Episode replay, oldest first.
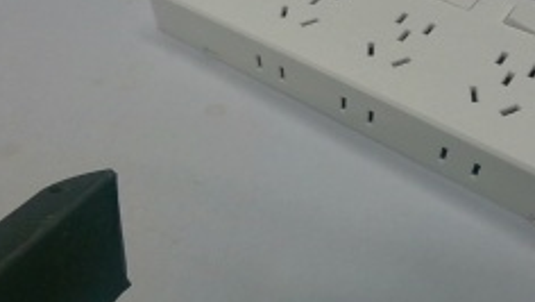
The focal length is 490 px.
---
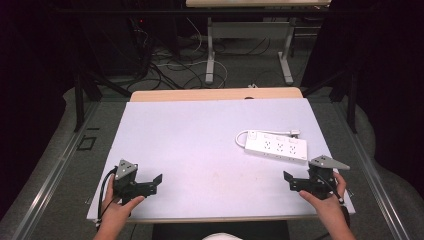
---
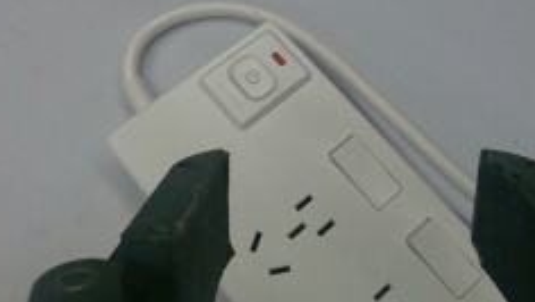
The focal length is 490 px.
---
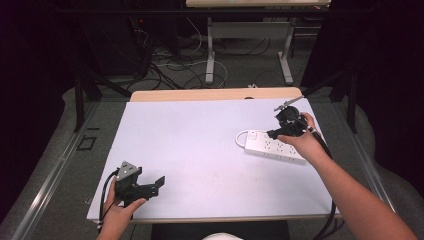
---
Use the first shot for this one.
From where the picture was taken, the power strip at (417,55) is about 18.8 centimetres away.
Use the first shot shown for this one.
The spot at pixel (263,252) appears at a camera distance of 17.2 centimetres.
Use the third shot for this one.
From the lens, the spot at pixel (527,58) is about 23.1 centimetres away.
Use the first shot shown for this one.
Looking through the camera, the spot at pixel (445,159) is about 17.6 centimetres away.
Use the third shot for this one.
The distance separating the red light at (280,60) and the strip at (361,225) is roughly 7.5 centimetres.
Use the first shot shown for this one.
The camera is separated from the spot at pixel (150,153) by 20.5 centimetres.
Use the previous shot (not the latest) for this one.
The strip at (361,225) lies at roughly 18.4 centimetres from the camera.
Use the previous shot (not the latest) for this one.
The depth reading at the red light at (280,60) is 20.3 centimetres.
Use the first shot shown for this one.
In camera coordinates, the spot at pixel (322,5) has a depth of 21.3 centimetres.
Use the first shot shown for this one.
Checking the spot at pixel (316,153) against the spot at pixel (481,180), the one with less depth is the spot at pixel (481,180).
